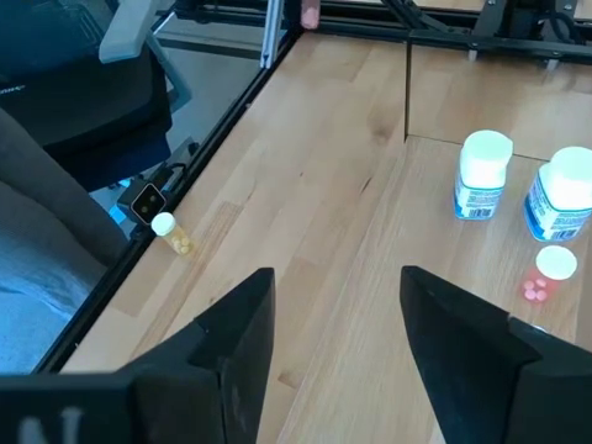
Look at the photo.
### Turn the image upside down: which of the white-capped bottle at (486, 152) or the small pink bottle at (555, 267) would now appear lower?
the white-capped bottle

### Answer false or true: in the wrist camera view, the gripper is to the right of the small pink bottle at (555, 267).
false

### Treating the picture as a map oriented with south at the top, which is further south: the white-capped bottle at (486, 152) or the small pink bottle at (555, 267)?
the white-capped bottle

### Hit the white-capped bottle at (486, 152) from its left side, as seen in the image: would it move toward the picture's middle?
no

